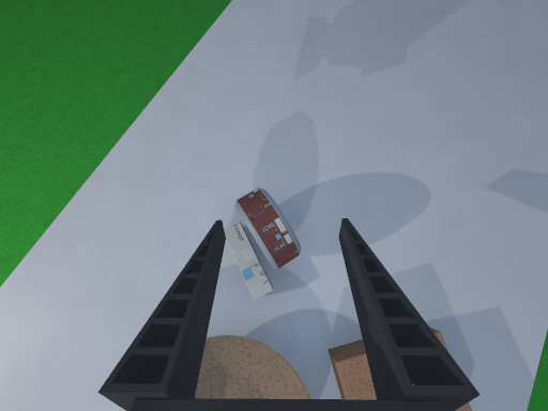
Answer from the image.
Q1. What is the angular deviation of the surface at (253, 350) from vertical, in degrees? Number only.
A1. 49

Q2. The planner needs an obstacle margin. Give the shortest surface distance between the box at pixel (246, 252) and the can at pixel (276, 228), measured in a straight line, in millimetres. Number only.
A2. 5

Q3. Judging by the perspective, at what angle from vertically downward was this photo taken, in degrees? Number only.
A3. 15

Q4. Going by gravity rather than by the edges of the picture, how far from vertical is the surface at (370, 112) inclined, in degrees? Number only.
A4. 90

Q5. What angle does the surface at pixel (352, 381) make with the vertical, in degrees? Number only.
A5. 90

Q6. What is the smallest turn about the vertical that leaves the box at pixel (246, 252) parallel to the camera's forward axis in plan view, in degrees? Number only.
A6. 24

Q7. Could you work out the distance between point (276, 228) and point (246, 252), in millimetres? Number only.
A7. 68

